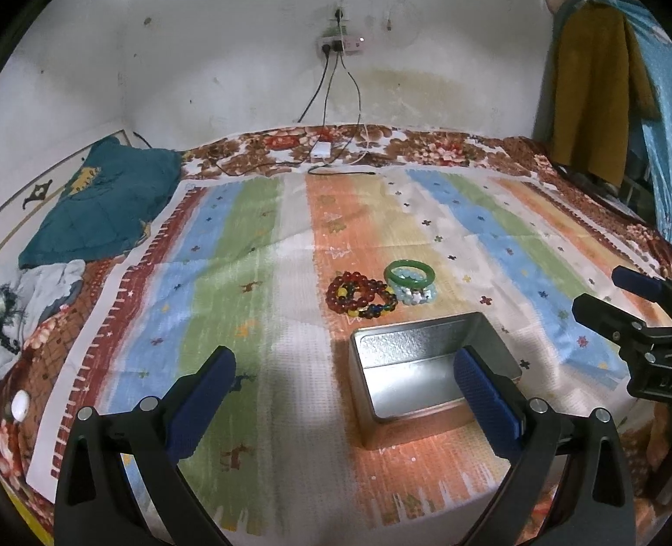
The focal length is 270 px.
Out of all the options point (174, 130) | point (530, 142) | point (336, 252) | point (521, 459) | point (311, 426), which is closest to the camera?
point (521, 459)

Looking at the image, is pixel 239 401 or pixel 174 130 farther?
pixel 174 130

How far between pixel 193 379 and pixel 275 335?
235 mm

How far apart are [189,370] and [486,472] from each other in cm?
32.6

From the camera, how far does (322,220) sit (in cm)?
53.4

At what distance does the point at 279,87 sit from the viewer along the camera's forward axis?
87.2cm

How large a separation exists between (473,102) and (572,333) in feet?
3.83

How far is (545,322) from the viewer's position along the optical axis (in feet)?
1.00

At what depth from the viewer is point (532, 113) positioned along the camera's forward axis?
967 millimetres

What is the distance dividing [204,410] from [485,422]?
0.10 m

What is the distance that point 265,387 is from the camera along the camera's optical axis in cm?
24.8

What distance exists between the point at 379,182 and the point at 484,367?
686 millimetres

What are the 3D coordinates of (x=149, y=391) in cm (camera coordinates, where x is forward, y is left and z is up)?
(23.1, 21.6, -13.5)

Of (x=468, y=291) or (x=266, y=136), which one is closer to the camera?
(x=468, y=291)

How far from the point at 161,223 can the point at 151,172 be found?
264mm

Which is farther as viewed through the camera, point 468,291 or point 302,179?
point 302,179

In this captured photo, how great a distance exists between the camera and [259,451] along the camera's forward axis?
19.2cm

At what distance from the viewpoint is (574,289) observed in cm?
35.9

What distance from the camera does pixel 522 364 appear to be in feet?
0.83

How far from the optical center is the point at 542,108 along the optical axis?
94.2cm

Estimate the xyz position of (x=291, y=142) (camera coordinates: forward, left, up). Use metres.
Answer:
(0.947, 0.174, 0.505)

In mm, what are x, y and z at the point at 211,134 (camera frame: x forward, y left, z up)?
(946, 534, 591)

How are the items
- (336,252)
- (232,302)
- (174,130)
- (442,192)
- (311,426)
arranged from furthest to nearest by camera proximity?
(174,130) > (442,192) > (336,252) > (232,302) > (311,426)
